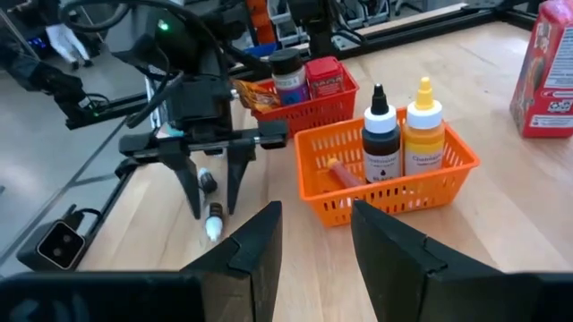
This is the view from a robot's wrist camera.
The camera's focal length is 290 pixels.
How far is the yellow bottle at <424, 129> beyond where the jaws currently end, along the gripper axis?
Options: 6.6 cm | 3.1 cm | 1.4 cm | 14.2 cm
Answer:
14.2 cm
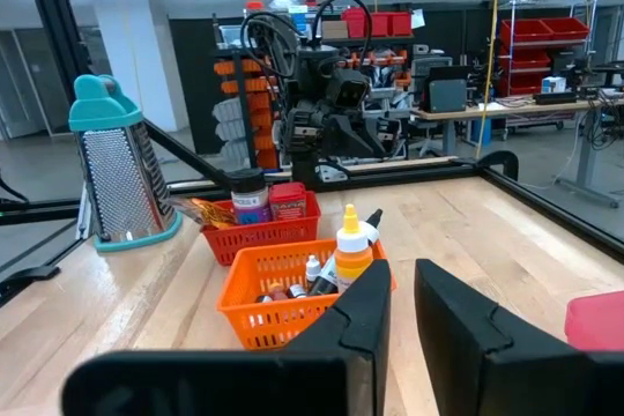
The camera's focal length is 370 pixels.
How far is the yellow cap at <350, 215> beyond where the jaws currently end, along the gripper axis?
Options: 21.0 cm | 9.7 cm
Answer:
21.0 cm
